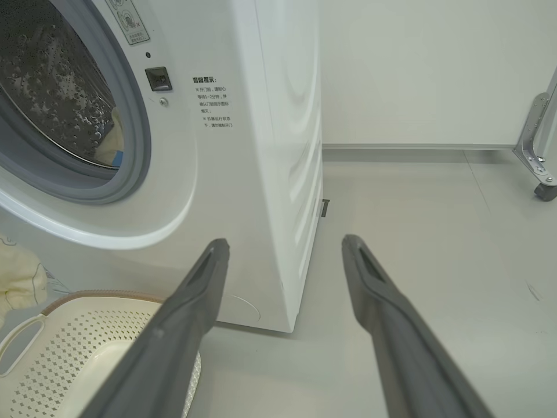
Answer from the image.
Who is nearer to the camera, point (265,265) or point (259,303)? -> point (265,265)
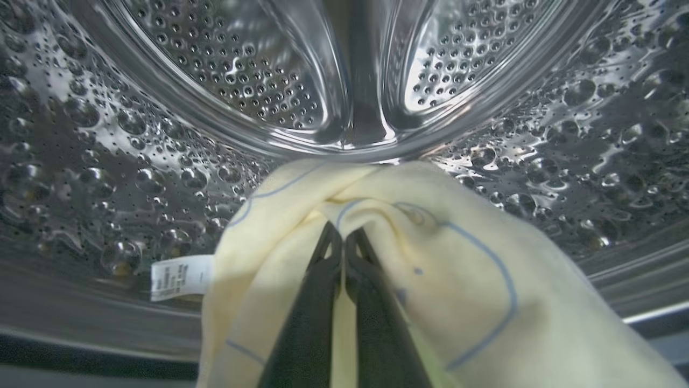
Who is nearer to the camera, point (400,157) or point (365,80)? -> point (365,80)
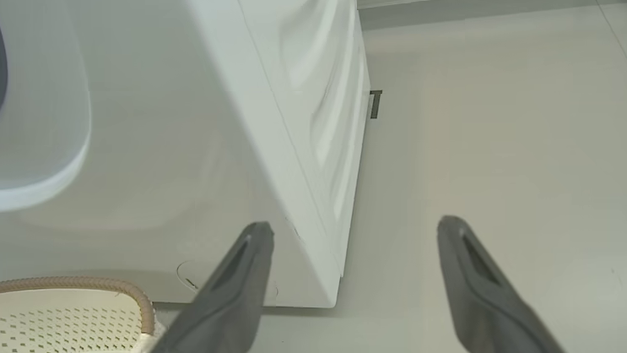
Who is nearer to the camera, point (490,40) or point (182,35)? -> point (182,35)
